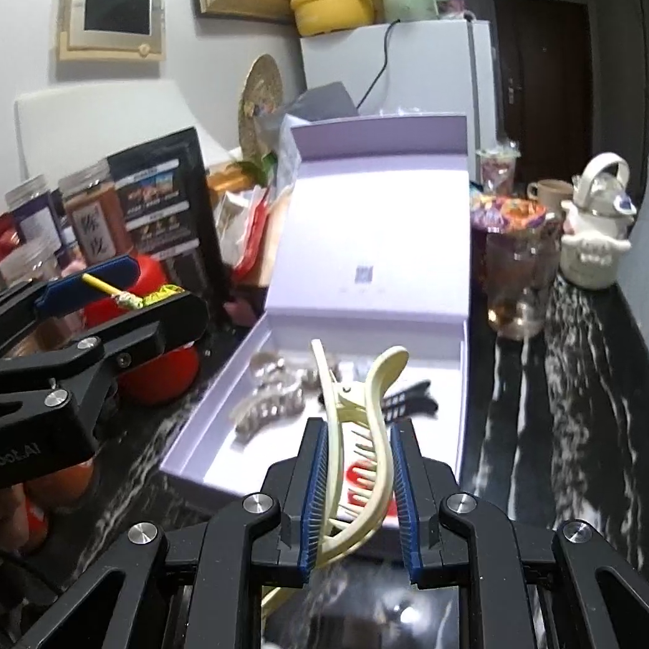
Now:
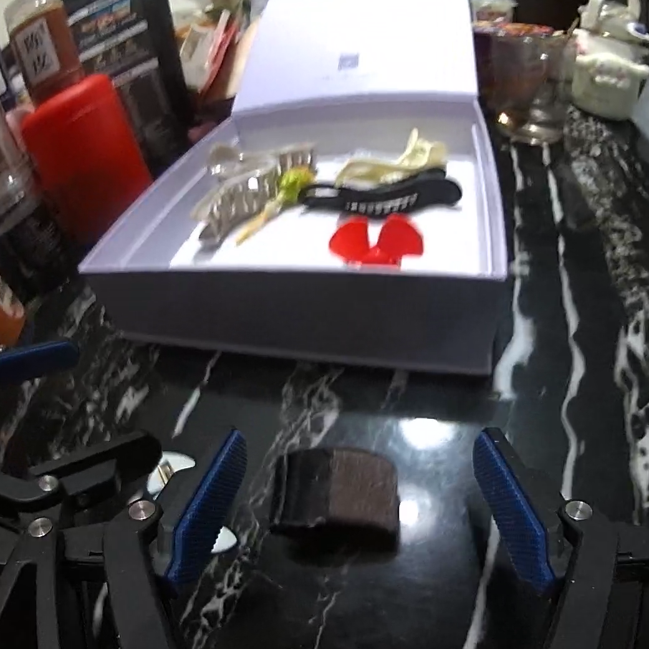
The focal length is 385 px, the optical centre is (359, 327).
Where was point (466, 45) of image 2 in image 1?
[463, 257]
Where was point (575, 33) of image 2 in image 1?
[567, 208]
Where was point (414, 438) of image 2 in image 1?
[393, 601]
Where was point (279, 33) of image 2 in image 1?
[305, 228]
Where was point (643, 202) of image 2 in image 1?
[601, 395]
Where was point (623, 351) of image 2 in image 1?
hidden
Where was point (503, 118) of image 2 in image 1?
[492, 315]
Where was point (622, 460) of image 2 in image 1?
[527, 618]
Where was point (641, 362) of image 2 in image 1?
hidden
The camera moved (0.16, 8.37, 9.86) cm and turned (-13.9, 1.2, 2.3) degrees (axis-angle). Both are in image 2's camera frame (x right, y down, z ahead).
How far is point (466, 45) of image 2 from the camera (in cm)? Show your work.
Match in image 1: (463, 257)
Lens distortion: too large to triangulate
Depth ≈ 26.2 cm
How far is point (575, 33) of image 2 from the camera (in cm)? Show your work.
Match in image 1: (567, 208)
Lens distortion: too large to triangulate
Depth ≈ 32.1 cm
